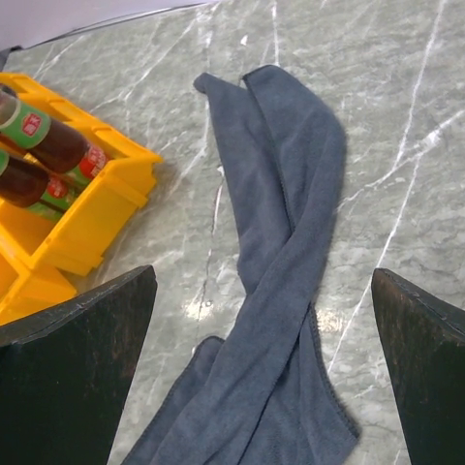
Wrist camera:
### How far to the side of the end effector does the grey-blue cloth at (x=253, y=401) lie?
left by 1.3 centimeters

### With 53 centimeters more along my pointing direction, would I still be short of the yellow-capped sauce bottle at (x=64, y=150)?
no

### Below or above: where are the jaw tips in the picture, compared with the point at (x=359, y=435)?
above

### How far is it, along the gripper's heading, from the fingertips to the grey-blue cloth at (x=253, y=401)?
1.5 centimeters

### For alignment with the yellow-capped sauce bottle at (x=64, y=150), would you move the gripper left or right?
left

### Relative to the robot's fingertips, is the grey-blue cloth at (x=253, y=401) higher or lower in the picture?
lower

